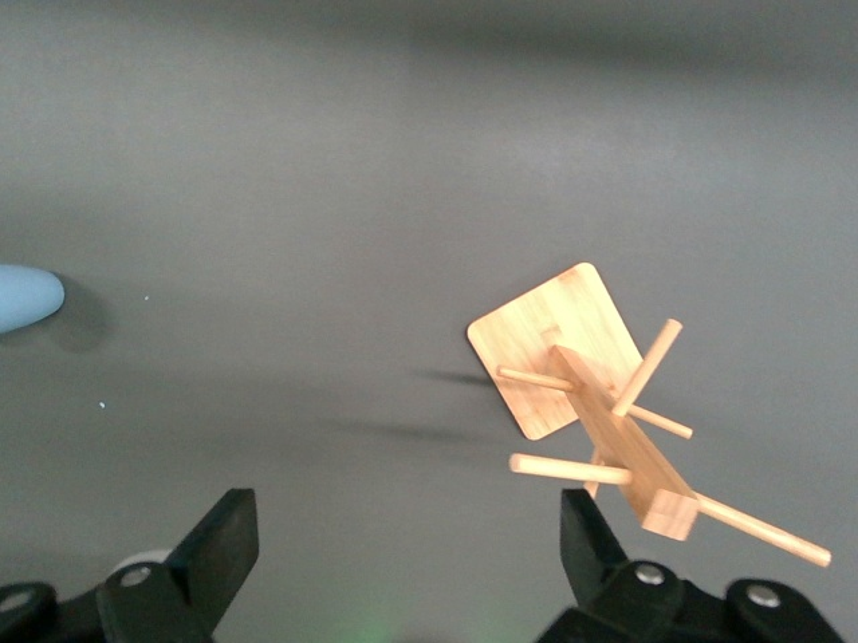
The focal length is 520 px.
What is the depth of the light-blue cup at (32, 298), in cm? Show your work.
Physical size ≈ 6.1 cm
Opposite edges: (32, 268), (32, 322)
Size in pixels = 322 - 268 = 54 px
Depth = focal length × physical size / size in pixels = 520 × 6.1 / 54 = 58.7 cm
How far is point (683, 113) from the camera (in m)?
0.554
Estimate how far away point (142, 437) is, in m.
0.642
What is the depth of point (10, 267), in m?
0.560
